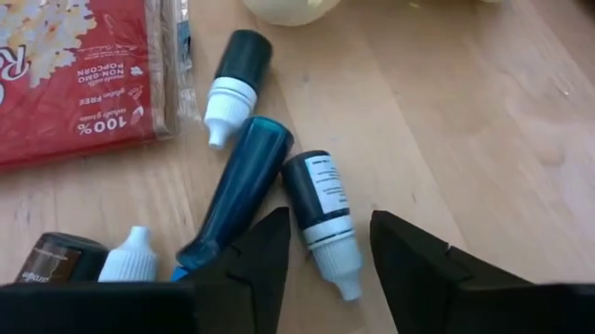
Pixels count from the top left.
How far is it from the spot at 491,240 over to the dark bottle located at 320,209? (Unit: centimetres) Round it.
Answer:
about 7 centimetres
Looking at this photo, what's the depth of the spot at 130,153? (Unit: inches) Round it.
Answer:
about 5 inches
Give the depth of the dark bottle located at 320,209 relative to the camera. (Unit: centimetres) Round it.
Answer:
about 10 centimetres
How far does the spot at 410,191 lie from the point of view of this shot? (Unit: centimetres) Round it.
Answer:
about 12 centimetres
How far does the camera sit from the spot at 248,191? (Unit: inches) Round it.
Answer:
about 4 inches
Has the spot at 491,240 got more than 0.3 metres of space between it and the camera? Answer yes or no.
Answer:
no
